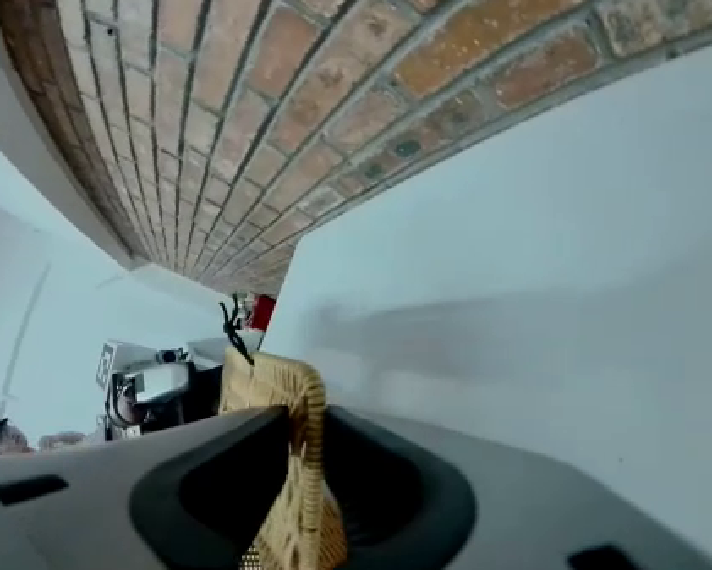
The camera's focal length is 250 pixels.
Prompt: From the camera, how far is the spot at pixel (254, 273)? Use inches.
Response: 38.7

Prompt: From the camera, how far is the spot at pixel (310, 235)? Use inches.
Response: 20.5

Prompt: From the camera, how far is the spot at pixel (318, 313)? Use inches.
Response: 14.9

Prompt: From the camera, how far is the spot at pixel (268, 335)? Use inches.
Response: 19.1

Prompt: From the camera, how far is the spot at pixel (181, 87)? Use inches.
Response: 9.0

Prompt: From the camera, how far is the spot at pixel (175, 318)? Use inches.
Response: 66.8

